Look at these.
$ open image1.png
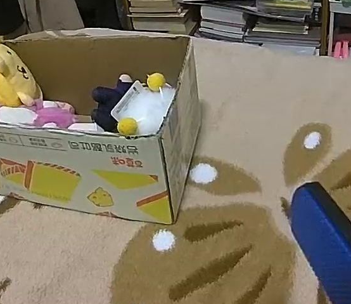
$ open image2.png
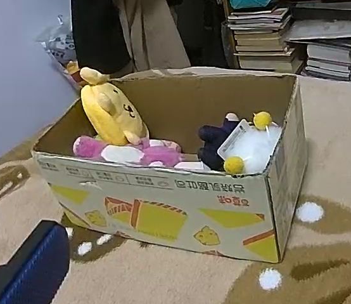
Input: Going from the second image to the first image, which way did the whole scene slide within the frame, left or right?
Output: left
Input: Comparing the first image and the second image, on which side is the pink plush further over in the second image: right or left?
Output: right
